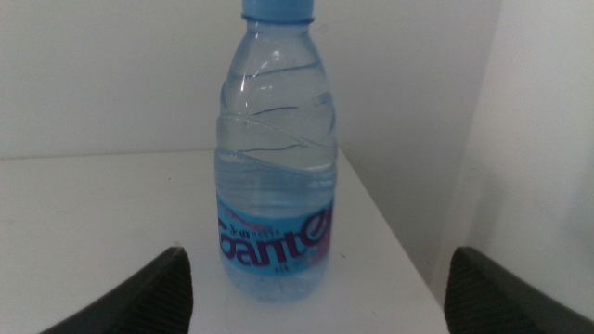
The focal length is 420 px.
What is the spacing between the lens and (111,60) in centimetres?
35.4

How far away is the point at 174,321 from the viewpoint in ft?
0.343

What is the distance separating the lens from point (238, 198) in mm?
212

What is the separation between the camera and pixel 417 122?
1.459ft

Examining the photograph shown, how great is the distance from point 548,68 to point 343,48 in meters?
0.172

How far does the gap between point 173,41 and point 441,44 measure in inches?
9.91

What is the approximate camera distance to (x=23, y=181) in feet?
1.113

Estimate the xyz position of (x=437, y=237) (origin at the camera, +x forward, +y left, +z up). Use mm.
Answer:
(525, -183, -85)

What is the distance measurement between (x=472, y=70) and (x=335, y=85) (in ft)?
0.470

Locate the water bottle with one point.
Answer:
[277, 167]

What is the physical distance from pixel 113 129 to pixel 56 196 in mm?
85

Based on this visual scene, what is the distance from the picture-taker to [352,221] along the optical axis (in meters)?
0.309

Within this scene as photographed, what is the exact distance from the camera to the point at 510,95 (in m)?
0.395

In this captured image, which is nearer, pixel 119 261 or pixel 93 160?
pixel 119 261

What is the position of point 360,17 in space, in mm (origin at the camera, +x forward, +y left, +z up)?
(381, -63, 138)

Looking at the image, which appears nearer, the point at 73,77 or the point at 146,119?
the point at 73,77

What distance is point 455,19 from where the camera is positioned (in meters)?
0.401

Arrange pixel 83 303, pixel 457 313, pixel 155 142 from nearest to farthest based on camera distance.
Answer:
pixel 457 313, pixel 83 303, pixel 155 142
